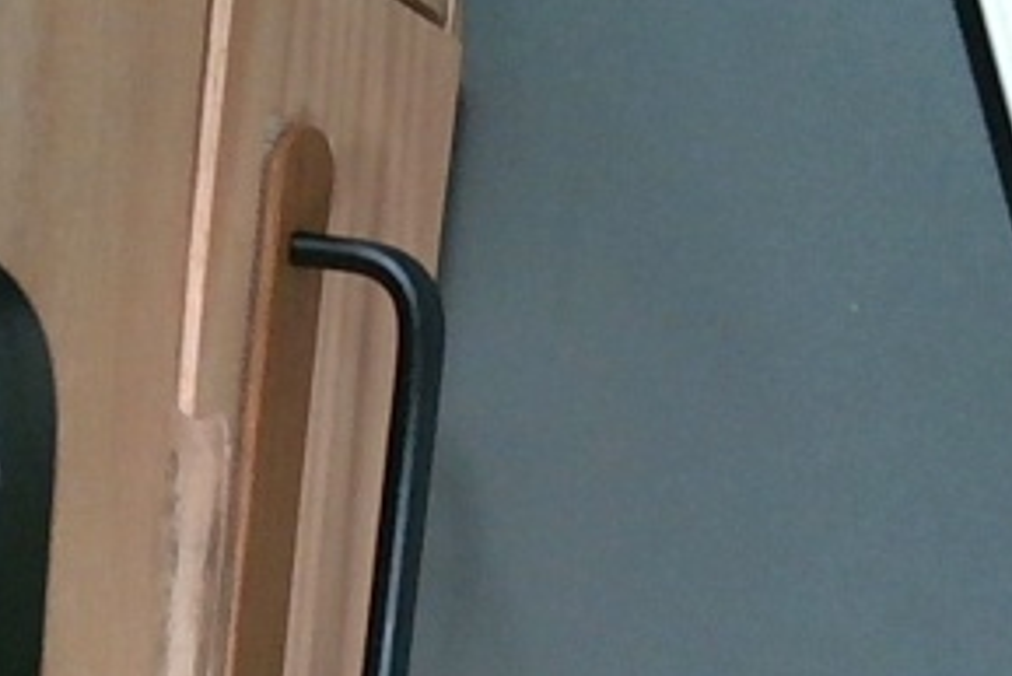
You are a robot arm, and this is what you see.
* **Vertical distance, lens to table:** 15.3 inches
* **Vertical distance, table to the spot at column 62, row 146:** 8.4 inches
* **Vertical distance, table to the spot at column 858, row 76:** 0.0 inches
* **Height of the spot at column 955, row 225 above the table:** 0.0 inches
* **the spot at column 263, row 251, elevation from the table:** 5.6 inches
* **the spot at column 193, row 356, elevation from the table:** 6.6 inches
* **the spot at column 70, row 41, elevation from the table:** 8.4 inches
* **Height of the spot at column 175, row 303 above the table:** 6.8 inches
